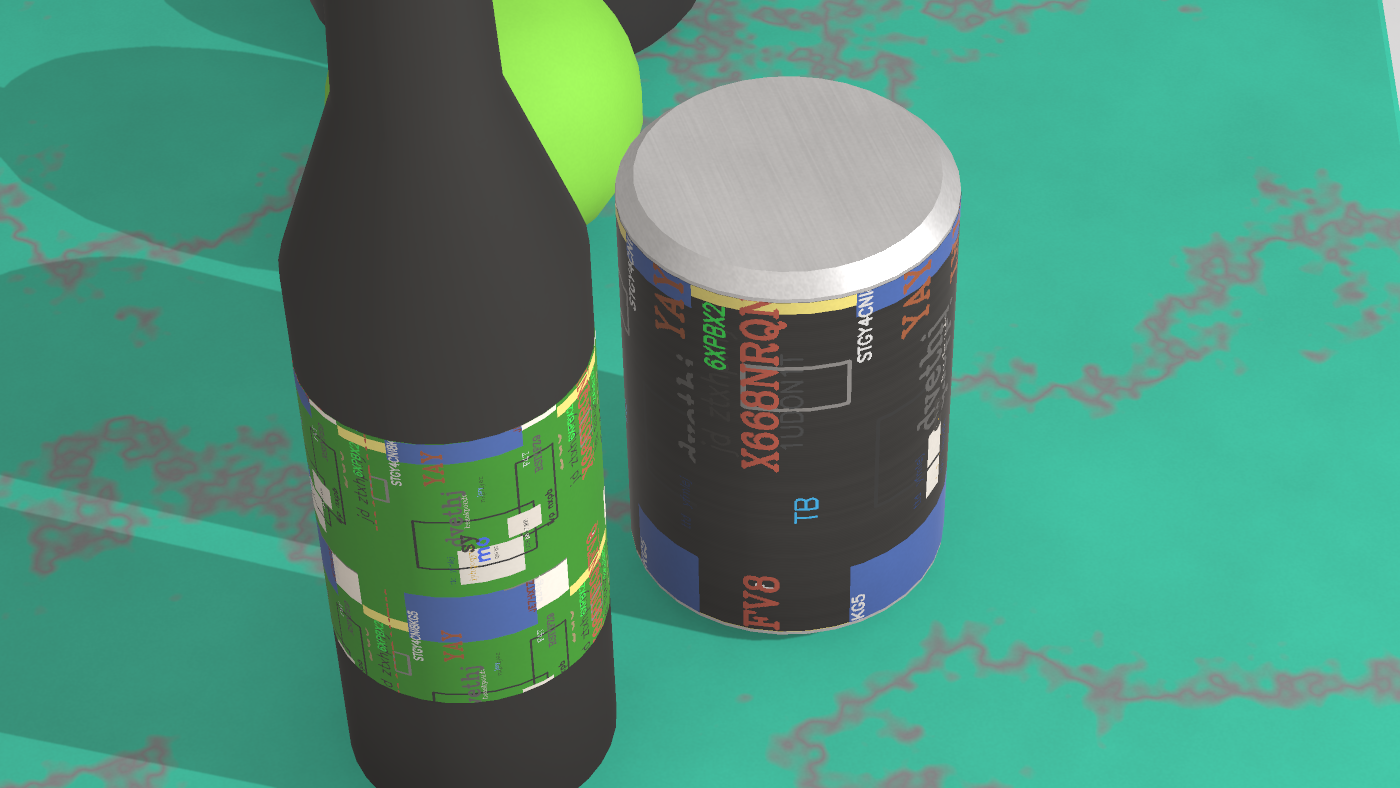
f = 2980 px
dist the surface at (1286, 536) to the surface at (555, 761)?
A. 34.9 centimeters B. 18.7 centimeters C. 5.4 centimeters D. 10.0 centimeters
B. 18.7 centimeters
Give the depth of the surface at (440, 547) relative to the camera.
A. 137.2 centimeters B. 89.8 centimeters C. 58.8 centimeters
C. 58.8 centimeters
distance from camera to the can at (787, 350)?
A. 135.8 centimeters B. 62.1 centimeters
B. 62.1 centimeters
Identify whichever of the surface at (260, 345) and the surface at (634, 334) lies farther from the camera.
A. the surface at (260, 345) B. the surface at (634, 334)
A. the surface at (260, 345)
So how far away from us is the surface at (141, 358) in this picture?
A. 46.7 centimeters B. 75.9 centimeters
B. 75.9 centimeters
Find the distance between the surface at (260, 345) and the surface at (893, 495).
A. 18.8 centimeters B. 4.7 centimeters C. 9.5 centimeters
A. 18.8 centimeters
